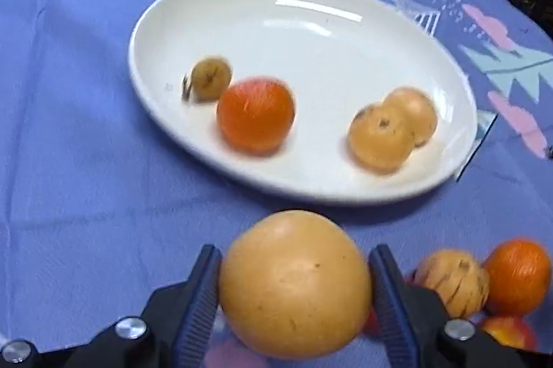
Q1. If the rule is 'grab the tangerine seen at (x=256, y=110) unless it is closer to the camera than the pale yellow round fruit seen at (x=292, y=276)', should the tangerine seen at (x=256, y=110) be grabbed?
a) yes
b) no
A1. a) yes

Q2. At a constant speed, which of the pale yellow round fruit seen at (x=292, y=276) or the tangerine seen at (x=256, y=110) would the camera reach later if heading straight for it?
a) the tangerine
b) the pale yellow round fruit
A2. a) the tangerine

